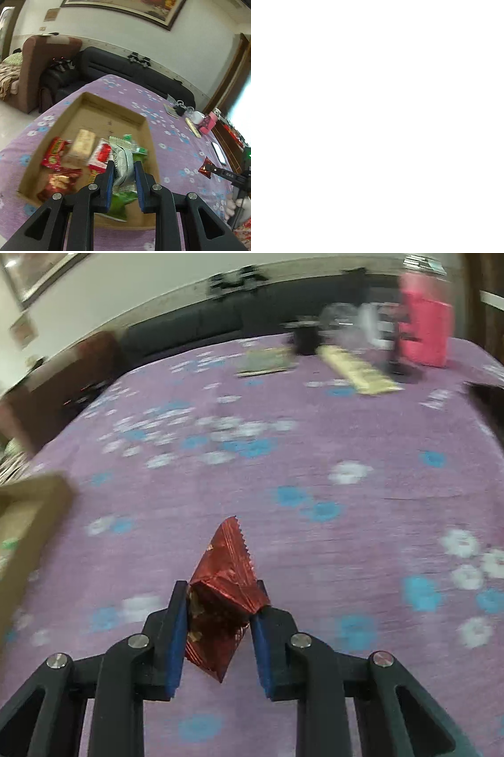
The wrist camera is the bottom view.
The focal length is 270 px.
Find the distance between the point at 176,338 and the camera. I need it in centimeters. 126 cm.
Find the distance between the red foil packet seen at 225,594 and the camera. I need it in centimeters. 10 cm.
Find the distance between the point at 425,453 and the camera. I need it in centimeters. 20 cm.
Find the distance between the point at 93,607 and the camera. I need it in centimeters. 17 cm.
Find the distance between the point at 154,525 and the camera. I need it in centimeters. 22 cm.
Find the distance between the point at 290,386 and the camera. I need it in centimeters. 33 cm.
